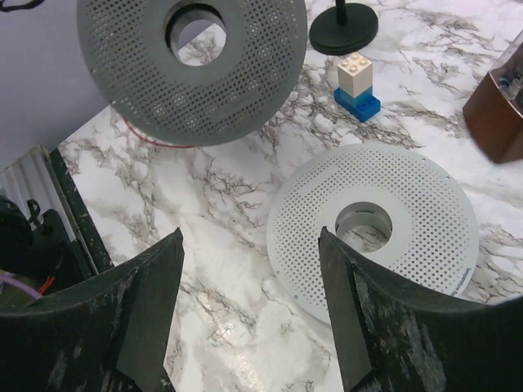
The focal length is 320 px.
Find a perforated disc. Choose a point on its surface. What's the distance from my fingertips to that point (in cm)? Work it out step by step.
Where the fingertips would meet: at (250, 240), depth ~ 14.9 cm
Perforated disc: at (209, 104), depth ~ 29.3 cm
Ahead = object depth - fingertip depth = 29.3 - 14.9 = 14.4 cm
Right of the fingertips ~ -4.3 cm
Down from the fingertips ~ -10.5 cm
Straight-line distance = sqrt(ahead**2 + right**2 + down**2) = sqrt(14.4**2 + (-4.3)**2 + (-10.5)**2) = 18.3 cm
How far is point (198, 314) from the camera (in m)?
0.394
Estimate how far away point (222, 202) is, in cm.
45.9
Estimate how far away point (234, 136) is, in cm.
30.3
